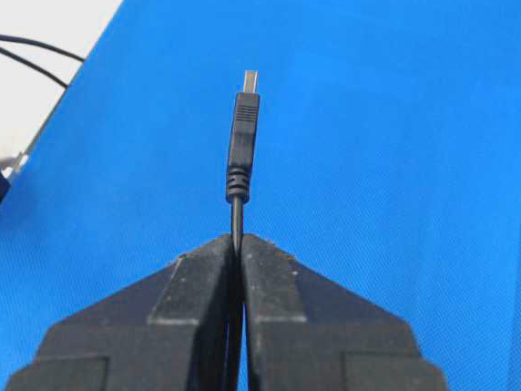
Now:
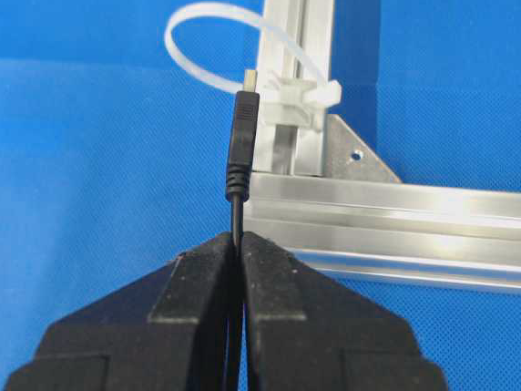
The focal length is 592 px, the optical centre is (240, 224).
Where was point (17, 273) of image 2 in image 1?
out of view
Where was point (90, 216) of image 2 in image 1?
out of view
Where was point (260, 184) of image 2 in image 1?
out of view
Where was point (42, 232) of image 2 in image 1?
out of view
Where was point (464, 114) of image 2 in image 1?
out of view
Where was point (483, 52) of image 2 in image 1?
out of view
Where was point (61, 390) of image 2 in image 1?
on the gripper
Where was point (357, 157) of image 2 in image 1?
out of view
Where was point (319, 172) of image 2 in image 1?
out of view
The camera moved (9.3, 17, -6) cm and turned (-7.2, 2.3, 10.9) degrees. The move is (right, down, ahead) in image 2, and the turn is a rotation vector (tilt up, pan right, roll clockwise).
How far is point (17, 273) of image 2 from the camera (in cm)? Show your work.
Same point in image 1: out of view, so can't triangulate
Depth by eye ≈ 23.4 cm
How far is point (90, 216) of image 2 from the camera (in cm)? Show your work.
Same point in image 1: out of view, so can't triangulate
Depth by eye ≈ 24.2 cm
